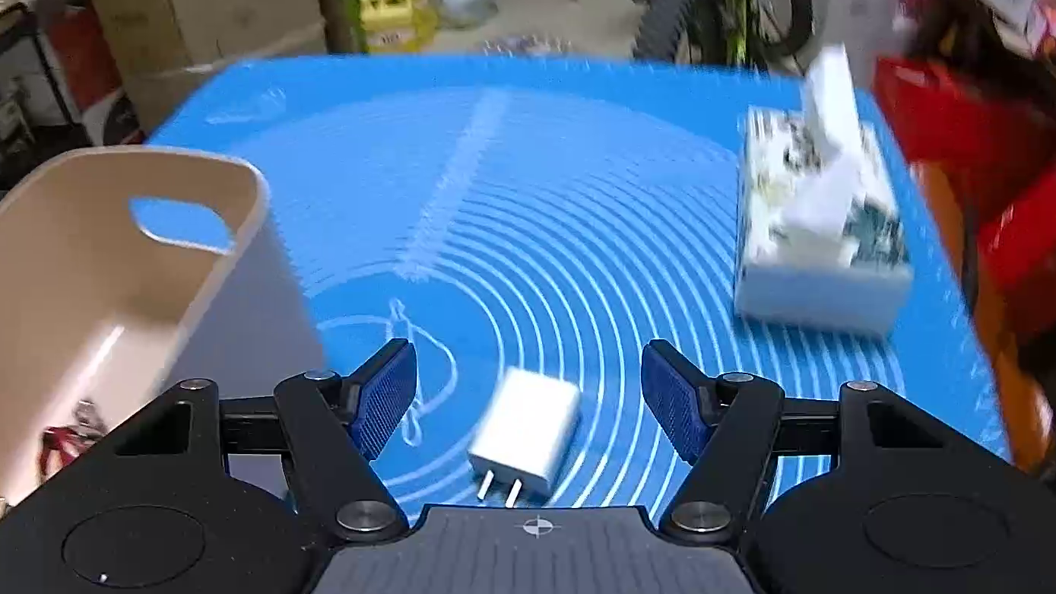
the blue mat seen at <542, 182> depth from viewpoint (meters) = 0.385
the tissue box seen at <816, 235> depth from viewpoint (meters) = 0.252
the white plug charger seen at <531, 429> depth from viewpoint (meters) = 0.224
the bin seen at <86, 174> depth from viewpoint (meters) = 0.244
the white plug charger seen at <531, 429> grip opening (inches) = 1.6
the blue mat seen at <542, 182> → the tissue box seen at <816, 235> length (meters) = 0.190
